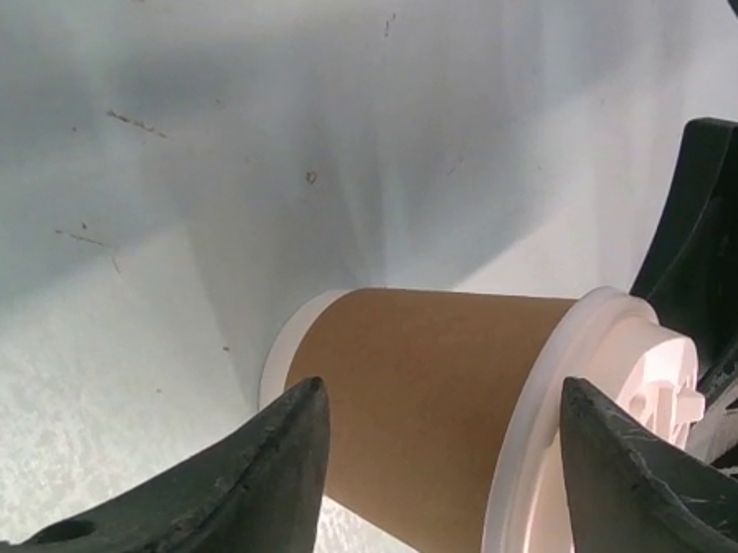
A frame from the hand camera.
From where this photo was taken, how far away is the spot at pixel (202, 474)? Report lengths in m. Approximately 0.094 m.
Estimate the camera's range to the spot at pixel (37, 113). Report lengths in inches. Roughly 6.0 in from the viewpoint.
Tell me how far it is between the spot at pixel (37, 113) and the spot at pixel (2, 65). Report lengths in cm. Roughly 1.0 cm in a straight line.
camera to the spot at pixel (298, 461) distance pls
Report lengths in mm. The spot at pixel (298, 461) sits about 114 mm away.
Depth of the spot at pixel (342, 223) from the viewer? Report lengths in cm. Roughly 22.8 cm from the viewpoint.
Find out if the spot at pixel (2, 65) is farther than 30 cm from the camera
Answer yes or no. no
